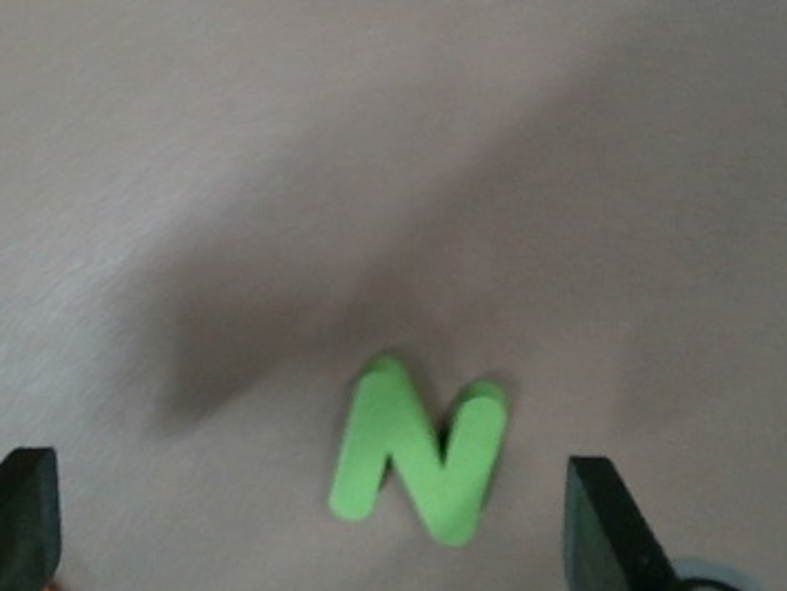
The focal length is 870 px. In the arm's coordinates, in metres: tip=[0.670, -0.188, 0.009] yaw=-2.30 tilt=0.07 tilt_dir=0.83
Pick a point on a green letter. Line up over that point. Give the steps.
Green letter: pixel (387, 429)
Spot straight below the gripper: (322, 465)
Gap right in the image ≈ 0.014 m
Gap up in the image ≈ 0.010 m
Image right, in the arm's axes = (cos(yaw), sin(yaw)) = (cos(-2.30), sin(-2.30)) = (-0.666, -0.746)
Image up, in the arm's axes = (-sin(yaw), cos(yaw)) = (0.746, -0.666)
Move = gap right * image right + gap up * image up = 0.014 * (-0.666, -0.746) + 0.010 * (0.746, -0.666) = (-0.002, -0.017) m
New position = tip + move = (0.670, -0.188) + (-0.002, -0.017) = (0.668, -0.205) m
Distance to move = sqrt((-0.002)^2 + (-0.017)^2) = 0.017 m
Lined up already (within 0.02 m)? 0.017 < 0.02, so yes
